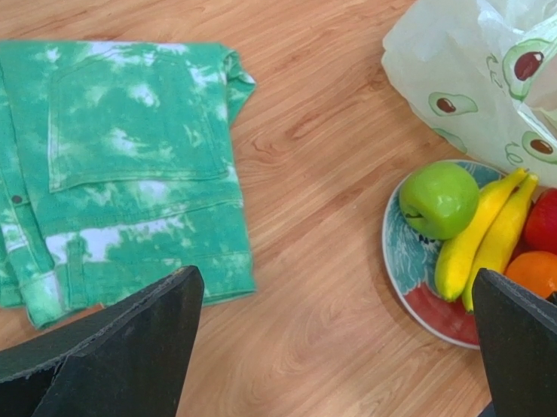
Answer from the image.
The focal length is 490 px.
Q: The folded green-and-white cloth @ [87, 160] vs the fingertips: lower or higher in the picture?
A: Higher
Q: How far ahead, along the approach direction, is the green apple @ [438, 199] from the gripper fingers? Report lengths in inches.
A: 9.7
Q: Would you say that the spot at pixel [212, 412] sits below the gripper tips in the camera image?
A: Yes
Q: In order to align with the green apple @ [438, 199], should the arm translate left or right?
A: right
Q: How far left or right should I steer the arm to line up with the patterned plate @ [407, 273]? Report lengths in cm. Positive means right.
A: 7.0
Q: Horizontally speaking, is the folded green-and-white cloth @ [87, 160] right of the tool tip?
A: No
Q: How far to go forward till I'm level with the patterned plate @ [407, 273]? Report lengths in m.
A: 0.207
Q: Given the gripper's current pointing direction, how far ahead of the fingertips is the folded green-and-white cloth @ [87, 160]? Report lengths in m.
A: 0.250
